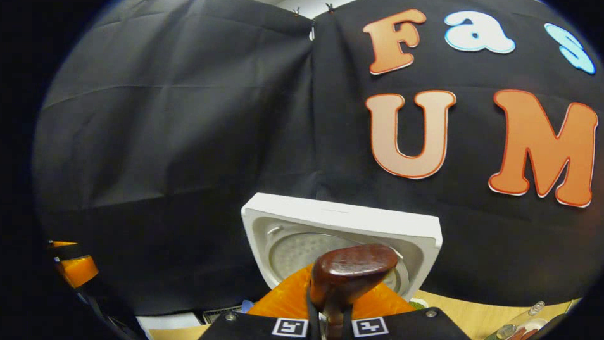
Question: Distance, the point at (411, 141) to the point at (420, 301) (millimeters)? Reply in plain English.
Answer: Measured point to point, the point at (411, 141) and the point at (420, 301) are 588 mm apart.

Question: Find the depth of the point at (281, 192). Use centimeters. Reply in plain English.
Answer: Measured from the camera, the point at (281, 192) is 88.5 cm away.

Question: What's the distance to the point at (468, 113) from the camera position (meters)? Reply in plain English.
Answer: From the viewpoint of this photo, the point at (468, 113) is 0.407 m away.

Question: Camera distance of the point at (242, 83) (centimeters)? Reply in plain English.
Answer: The point at (242, 83) appears at a camera distance of 73.7 cm.

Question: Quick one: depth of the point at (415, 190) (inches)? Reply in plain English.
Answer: The point at (415, 190) sits 23.1 in from the camera.

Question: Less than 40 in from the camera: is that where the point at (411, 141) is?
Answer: Yes

